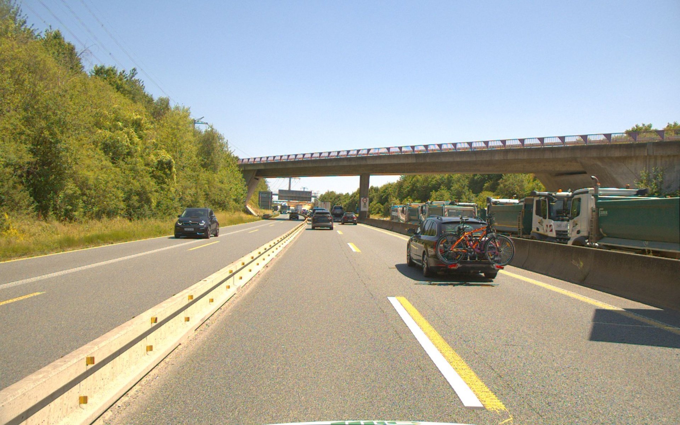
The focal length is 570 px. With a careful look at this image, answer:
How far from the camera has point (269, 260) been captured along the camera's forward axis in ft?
54.8

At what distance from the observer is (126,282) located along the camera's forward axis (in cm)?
1199

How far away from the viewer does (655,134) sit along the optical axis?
171 feet

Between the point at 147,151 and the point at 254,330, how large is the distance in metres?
37.7

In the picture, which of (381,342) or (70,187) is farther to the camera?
(70,187)

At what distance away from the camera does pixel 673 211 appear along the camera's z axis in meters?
16.2

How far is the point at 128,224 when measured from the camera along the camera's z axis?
32.3 meters

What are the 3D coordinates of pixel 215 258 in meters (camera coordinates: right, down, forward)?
(-4.14, 1.51, 18.23)

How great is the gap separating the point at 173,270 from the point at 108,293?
423 centimetres

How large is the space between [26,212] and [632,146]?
49.8 meters

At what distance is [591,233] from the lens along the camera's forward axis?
2091 cm

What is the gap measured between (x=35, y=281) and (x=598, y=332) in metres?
10.8

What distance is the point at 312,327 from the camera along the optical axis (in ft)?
24.7

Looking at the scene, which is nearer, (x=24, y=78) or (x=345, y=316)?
(x=345, y=316)

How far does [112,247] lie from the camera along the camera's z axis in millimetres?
22378

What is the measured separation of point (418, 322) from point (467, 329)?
724 millimetres

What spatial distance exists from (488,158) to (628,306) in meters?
58.5

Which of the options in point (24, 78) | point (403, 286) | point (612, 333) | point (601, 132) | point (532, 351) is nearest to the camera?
point (532, 351)

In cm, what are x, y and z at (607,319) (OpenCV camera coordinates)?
(385, 155, 838)

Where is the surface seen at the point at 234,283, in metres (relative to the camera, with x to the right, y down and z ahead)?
(-2.06, 1.32, 10.67)

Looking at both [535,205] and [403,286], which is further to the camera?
[535,205]

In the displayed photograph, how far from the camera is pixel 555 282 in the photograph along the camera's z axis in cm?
1295

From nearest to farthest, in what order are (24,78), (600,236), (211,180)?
(600,236) < (24,78) < (211,180)
